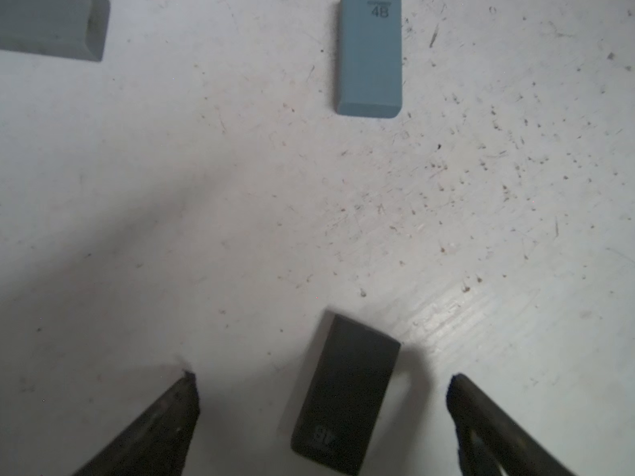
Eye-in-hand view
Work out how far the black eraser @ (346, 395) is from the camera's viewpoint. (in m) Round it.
0.09 meters
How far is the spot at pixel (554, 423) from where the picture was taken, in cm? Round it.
11 centimeters
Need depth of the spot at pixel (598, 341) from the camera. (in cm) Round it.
11 centimeters
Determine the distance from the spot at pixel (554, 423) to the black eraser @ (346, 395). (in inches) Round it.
3 inches
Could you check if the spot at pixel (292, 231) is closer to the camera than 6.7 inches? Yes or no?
yes
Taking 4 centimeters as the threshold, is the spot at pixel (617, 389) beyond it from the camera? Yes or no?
yes
